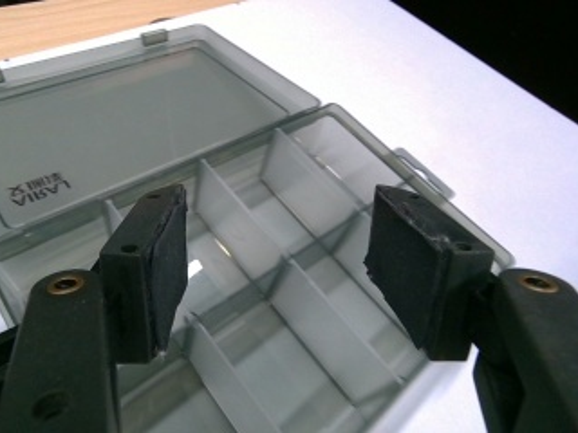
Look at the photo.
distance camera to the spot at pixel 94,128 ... 8.7 inches
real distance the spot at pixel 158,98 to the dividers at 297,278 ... 6.4 inches
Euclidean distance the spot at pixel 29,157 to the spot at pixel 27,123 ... 1.1 inches
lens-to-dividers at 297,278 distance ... 6.5 inches
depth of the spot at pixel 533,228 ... 11.3 inches
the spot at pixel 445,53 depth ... 16.2 inches
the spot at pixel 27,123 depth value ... 8.2 inches
